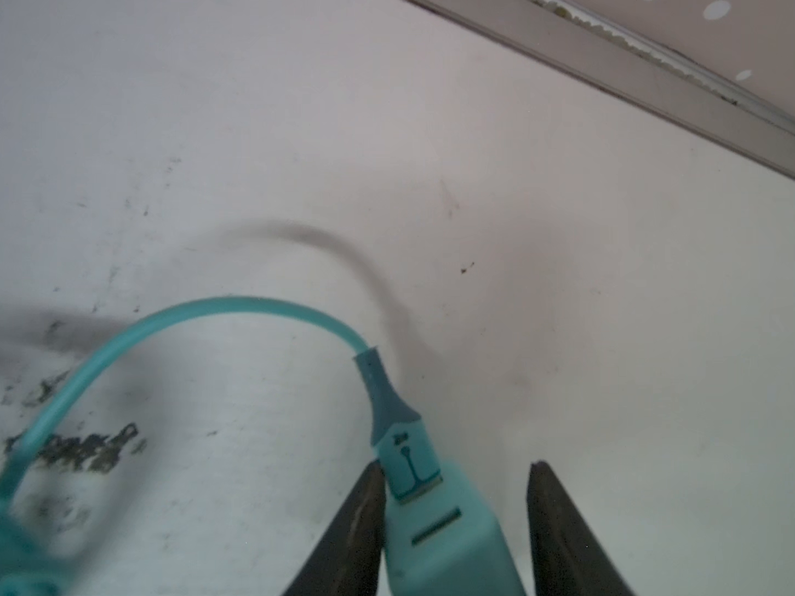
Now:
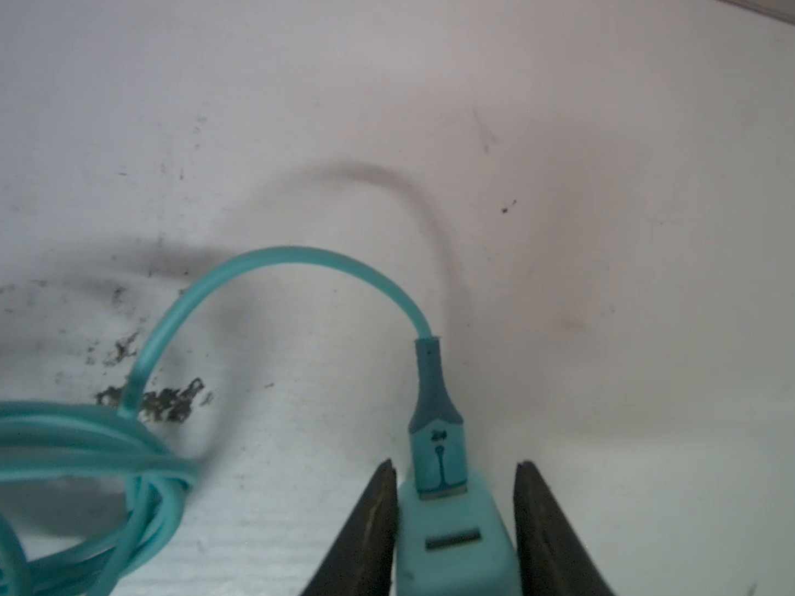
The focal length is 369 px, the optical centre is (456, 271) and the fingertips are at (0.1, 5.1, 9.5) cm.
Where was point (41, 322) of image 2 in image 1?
out of view
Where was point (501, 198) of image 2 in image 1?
[460, 259]
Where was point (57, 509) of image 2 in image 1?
out of view
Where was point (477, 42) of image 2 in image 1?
[445, 122]
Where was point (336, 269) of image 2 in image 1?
[293, 318]
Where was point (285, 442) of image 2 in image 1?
[222, 496]
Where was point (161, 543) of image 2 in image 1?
out of view
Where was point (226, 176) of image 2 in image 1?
[193, 217]
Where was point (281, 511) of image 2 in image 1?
[207, 576]
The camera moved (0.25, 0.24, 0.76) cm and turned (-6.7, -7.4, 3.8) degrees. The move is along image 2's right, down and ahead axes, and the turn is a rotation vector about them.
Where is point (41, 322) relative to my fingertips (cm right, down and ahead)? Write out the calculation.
Match in image 1: out of view, so can't triangulate
Depth ~ 9.3 cm
Right of the camera = (x - centre x) * depth / focal length = (41 - 456) * 9.3 / 369 = -10.5 cm
Down from the camera = (y - centre y) * depth / focal length = (322 - 271) * 9.3 / 369 = 1.3 cm
From the fingertips = (right, down, depth) - fingertips = (-10.5, 1.3, 9.3) - (0.1, 5.1, 9.5) = (-10.6, -3.8, -0.2) cm
Would closing now pinch that exact spot? no
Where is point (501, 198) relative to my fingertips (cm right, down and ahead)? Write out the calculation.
Match in image 1: (460, 259)
Lens distortion: small, but non-square pixels can throw off triangulation
Depth ~ 11.3 cm
Right of the camera = (x - centre x) * depth / focal length = (501 - 456) * 11.3 / 369 = 1.4 cm
Down from the camera = (y - centre y) * depth / focal length = (198 - 271) * 11.3 / 369 = -2.2 cm
From the fingertips = (right, down, depth) - fingertips = (1.4, -2.2, 11.3) - (0.1, 5.1, 9.5) = (1.3, -7.3, 1.8) cm
Would closing now pinch that exact spot? no
